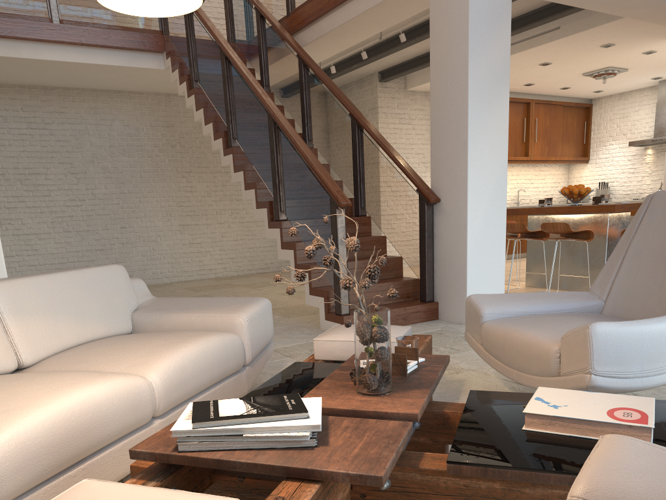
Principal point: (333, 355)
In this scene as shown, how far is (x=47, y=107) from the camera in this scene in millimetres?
7903

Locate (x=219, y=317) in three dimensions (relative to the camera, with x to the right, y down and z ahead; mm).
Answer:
(-596, -202, 2979)

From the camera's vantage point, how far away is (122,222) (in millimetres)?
8690

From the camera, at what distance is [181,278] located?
9318 mm

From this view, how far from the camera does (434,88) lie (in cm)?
463

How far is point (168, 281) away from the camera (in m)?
9.21

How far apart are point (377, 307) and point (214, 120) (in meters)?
5.27

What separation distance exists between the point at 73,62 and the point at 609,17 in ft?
20.1

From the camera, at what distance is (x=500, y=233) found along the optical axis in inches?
188

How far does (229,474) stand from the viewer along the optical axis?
1.72 m

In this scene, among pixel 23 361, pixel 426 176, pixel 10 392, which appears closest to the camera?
pixel 10 392

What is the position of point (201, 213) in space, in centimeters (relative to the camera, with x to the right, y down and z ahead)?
(-215, -232, 930)

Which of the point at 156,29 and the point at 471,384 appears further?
the point at 156,29

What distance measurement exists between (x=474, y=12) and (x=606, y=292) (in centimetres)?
265

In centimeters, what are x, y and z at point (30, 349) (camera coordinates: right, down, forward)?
(-133, -3, 250)

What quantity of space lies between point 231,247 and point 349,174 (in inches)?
170

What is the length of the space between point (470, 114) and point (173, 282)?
606 centimetres

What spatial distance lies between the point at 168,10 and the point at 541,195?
10854 mm

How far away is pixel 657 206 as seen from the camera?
8.87 ft

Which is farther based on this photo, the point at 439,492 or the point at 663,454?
the point at 439,492

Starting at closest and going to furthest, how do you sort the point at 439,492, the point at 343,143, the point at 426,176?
the point at 439,492
the point at 343,143
the point at 426,176

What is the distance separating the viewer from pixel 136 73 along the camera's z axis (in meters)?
7.41

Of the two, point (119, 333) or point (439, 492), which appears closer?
point (439, 492)
